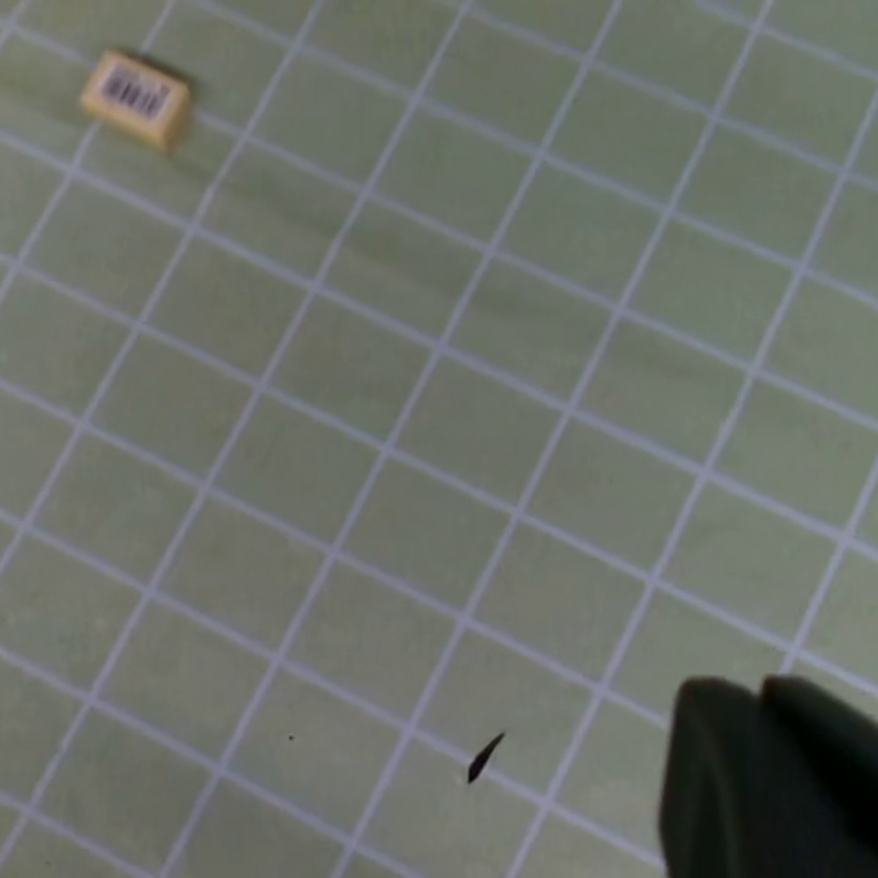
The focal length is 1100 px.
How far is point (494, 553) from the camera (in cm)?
37.6
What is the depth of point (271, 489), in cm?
38.1
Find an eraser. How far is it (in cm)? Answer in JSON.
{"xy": [132, 96], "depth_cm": 40.6}
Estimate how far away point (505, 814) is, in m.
0.360
